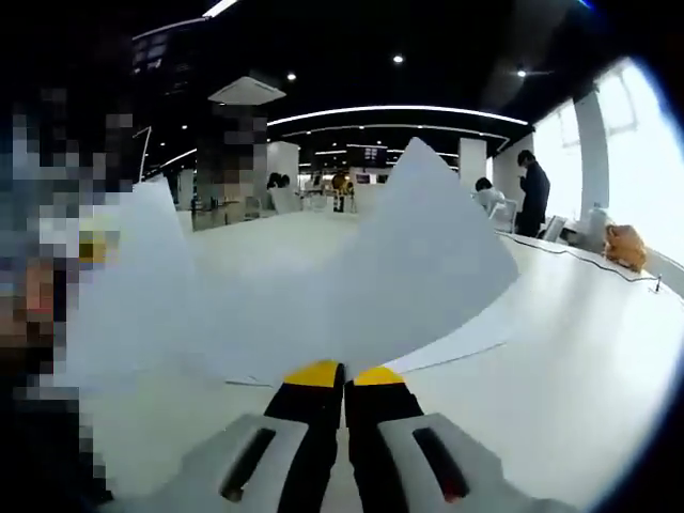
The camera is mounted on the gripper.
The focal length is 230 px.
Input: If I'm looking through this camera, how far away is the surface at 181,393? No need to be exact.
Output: 0.10 m
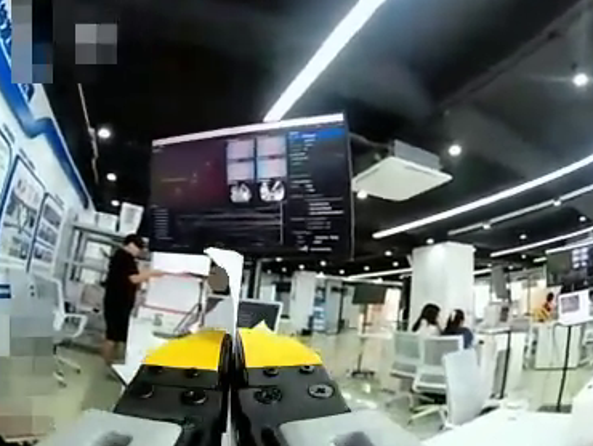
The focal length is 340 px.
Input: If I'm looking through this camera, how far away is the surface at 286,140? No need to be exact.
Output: 0.84 m
